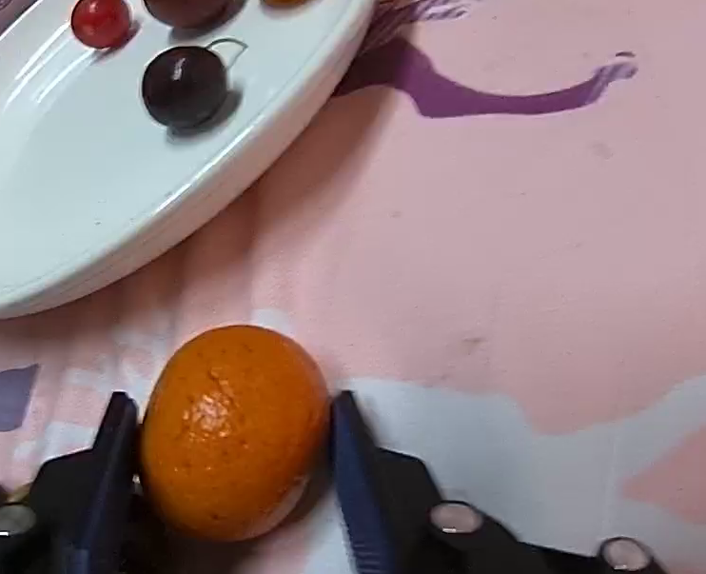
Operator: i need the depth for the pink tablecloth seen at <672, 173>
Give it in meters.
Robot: Around 0.126 m.
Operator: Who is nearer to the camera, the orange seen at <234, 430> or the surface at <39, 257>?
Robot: the orange seen at <234, 430>
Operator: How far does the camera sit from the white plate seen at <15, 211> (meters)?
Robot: Its depth is about 0.220 m.
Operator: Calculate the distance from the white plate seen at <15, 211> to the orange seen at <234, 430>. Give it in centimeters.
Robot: approx 17.9 cm
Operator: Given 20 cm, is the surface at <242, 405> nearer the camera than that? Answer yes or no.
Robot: Yes
